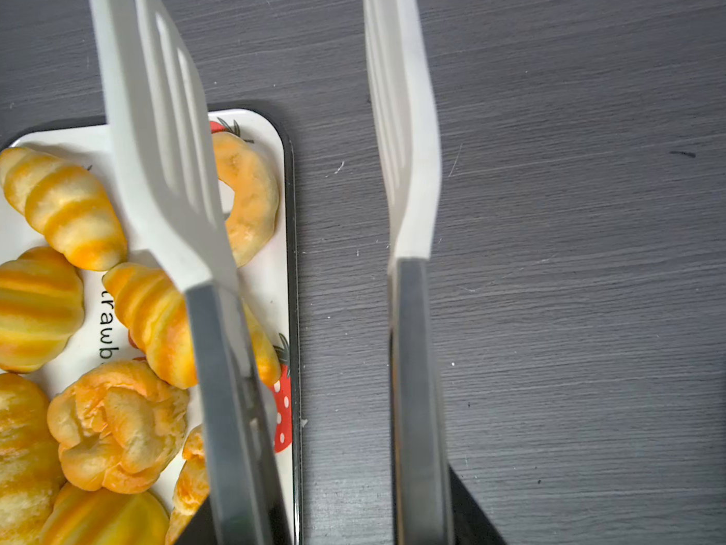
Can u tell how long the croissant seen at column 53, row 190 is
Reply in plain English.
I'd say 0.129 metres.
What depth does the camera see the strawberry-print tray at? Reply in plain English.
Roughly 0.306 metres.
From where this photo was taken, how far away is the croissant seen at column 53, row 190? Reply in plain English.
I'd estimate 0.267 metres.
